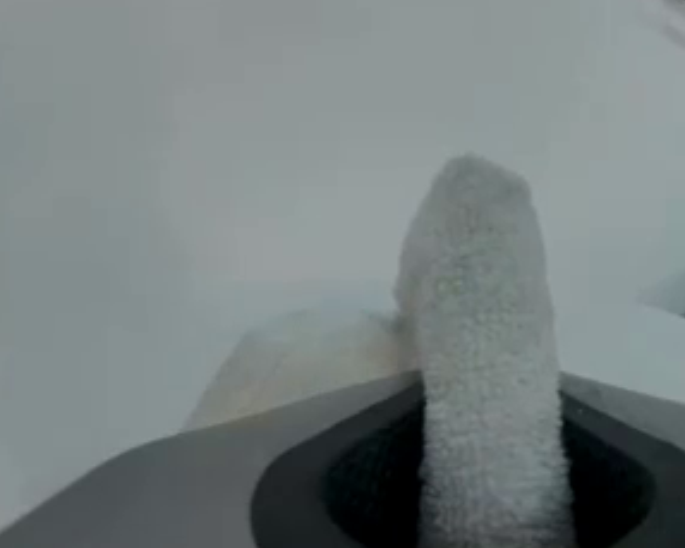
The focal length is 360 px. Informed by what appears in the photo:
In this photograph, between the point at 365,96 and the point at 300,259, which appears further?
the point at 300,259

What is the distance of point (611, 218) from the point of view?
0.466 metres

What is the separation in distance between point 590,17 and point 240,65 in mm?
449

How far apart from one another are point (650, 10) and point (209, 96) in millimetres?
654

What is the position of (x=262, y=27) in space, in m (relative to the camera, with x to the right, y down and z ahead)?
(-0.085, -0.210, 0.286)

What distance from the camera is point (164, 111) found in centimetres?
30.0

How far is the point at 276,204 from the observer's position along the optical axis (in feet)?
1.161

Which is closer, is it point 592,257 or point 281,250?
point 281,250

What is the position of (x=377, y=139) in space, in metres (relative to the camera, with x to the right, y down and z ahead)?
(0.030, -0.133, 0.349)

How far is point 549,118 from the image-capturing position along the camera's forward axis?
1.234 ft

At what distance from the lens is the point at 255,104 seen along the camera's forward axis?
31.4 centimetres

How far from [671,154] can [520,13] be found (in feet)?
1.459

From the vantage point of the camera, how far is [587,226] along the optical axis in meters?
0.457

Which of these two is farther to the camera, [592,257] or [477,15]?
[592,257]

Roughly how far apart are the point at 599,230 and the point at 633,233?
10.8 cm

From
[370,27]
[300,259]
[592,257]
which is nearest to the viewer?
[370,27]

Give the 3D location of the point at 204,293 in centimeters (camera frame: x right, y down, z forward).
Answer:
(-13.4, 2.1, 37.2)

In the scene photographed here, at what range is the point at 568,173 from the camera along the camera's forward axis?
414 millimetres

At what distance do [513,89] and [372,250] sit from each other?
0.830 feet

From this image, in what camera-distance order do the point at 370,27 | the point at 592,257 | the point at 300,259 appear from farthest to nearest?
the point at 592,257
the point at 300,259
the point at 370,27

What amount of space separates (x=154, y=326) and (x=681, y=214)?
2.954ft

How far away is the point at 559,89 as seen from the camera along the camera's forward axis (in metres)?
0.363

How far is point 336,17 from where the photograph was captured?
0.293m
